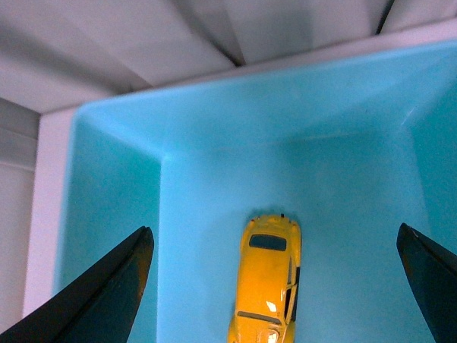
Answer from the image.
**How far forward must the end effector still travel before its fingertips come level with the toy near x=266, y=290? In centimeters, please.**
5.5 centimeters

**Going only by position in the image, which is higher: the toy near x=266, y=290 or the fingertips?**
The fingertips

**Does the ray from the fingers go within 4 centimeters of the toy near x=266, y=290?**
No

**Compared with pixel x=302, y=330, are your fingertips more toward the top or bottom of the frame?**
Top

